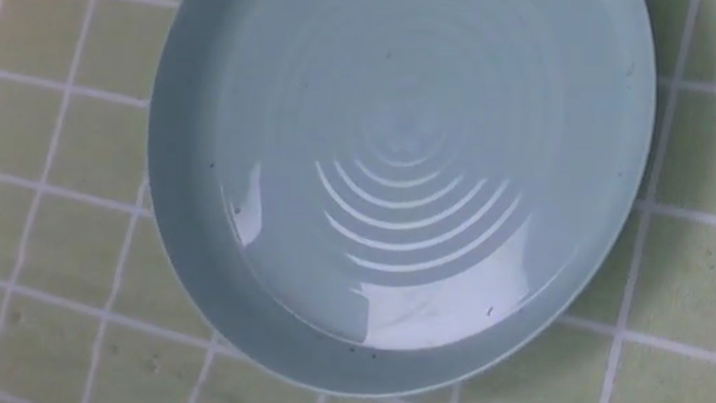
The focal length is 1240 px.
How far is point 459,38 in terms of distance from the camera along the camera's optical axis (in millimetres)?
412

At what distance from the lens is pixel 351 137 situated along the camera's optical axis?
0.428 meters

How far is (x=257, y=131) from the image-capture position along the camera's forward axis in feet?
1.468

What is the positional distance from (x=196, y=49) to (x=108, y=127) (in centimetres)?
5.3

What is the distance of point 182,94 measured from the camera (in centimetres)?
45.5

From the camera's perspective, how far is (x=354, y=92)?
1.411ft

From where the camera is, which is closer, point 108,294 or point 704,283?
point 704,283

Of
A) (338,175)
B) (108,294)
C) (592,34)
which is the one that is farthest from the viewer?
(108,294)

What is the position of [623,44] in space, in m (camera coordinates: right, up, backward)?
(0.083, 0.049, -0.378)

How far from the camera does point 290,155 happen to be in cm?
43.9

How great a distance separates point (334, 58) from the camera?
0.436 m

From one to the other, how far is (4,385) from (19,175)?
0.265 ft

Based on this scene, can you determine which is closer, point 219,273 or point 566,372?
point 566,372

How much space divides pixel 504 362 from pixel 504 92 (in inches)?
3.43

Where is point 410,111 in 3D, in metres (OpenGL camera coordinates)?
(0.018, 0.030, -0.417)

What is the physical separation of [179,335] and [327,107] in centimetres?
9.7

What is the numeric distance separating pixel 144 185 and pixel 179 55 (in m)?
0.052

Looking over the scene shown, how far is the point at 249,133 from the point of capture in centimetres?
44.9

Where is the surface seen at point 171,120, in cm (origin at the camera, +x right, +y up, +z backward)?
(-6.6, 2.9, -45.2)

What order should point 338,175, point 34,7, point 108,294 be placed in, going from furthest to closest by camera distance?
point 34,7 → point 108,294 → point 338,175

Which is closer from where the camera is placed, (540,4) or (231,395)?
(540,4)

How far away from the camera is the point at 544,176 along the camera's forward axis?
38.9cm

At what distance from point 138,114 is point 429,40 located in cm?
12.4
